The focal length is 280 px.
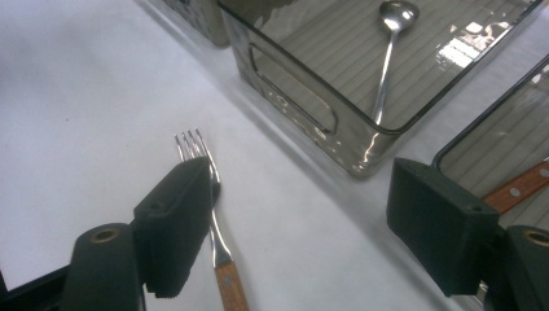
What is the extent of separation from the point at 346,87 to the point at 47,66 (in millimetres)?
297

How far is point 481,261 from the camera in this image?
68 millimetres

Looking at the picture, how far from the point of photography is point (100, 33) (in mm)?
299

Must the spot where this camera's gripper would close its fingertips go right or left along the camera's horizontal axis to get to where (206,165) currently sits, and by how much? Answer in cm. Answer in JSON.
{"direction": "left", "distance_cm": 3.1}

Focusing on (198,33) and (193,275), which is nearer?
(193,275)

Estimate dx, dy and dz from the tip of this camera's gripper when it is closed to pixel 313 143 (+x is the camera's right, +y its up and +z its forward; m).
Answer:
(0.023, 0.016, 0.113)

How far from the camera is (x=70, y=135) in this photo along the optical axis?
0.812ft

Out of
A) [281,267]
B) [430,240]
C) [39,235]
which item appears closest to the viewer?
[430,240]

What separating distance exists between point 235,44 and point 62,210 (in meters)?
0.187

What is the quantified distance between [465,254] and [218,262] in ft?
0.519

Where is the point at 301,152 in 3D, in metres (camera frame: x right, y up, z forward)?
(0.021, 0.003, 0.224)

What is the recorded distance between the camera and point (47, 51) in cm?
29.3

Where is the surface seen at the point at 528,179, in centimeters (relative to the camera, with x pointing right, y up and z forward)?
(17.5, -1.6, 19.1)

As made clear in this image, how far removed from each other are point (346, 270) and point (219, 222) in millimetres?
94

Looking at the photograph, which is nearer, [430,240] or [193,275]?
[430,240]

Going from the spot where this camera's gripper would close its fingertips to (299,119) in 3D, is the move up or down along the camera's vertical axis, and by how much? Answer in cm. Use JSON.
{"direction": "up", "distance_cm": 3.4}

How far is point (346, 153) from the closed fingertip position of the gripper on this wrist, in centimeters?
8.8

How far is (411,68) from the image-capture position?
0.815ft

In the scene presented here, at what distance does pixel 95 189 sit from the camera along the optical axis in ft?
0.735

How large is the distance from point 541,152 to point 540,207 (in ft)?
0.147

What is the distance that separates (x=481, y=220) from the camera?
0.065 m

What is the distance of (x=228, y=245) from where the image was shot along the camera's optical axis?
19.9 cm

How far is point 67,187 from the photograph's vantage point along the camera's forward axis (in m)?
0.227

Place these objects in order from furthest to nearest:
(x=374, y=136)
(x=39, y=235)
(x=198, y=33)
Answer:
(x=198, y=33) → (x=39, y=235) → (x=374, y=136)

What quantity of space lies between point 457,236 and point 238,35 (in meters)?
0.181

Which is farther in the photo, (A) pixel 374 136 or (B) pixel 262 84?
(B) pixel 262 84

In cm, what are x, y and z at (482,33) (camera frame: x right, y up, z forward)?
(19.2, 11.3, 25.8)
